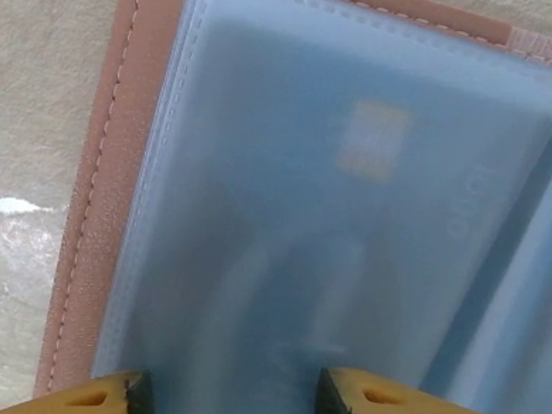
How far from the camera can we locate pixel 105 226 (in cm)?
9.8

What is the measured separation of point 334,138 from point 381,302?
2.8 cm

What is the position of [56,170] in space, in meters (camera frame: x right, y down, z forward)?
(-0.039, -0.006, 0.096)

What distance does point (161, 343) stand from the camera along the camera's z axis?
9.6 centimetres

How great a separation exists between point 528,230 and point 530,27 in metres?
0.032

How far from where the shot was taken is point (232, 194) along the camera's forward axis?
0.090m

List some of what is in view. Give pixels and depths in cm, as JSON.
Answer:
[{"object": "card holder", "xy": [98, 197], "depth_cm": 9.7}, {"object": "credit card", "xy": [378, 197], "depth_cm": 8.9}]

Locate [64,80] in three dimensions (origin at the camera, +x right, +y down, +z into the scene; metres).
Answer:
(-0.036, -0.022, 0.092)

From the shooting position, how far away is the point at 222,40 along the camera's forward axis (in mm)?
84

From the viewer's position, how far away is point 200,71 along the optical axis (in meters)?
0.086

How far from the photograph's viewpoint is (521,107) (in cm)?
8.5

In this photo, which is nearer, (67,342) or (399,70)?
(399,70)

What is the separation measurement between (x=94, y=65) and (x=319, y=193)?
0.142 feet

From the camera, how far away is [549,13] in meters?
0.088

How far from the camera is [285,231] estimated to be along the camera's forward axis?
90 mm

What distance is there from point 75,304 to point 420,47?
7.4 centimetres
